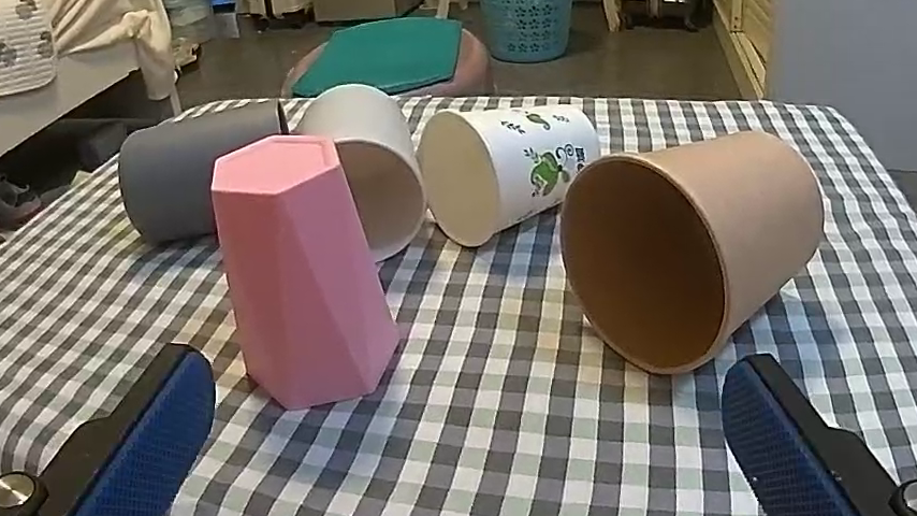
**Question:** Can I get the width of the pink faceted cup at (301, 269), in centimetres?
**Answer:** 5.6cm

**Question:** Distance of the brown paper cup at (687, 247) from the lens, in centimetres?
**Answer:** 30.3cm

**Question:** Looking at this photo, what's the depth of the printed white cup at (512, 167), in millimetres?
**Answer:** 319mm

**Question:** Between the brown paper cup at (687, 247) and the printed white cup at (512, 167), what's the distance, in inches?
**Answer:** 3.7in

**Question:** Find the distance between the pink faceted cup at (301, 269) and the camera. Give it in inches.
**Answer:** 8.9in

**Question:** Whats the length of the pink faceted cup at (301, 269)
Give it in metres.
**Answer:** 0.105m

